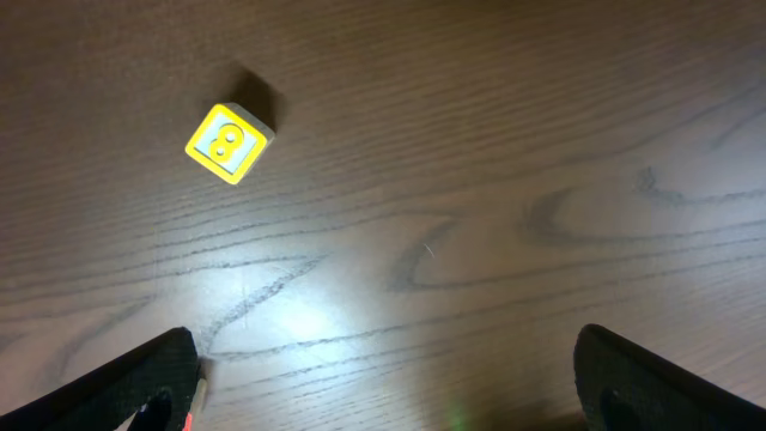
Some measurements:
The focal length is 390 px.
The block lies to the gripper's left.
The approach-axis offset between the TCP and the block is 11.4 cm.
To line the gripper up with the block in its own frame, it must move 2.5 cm up.
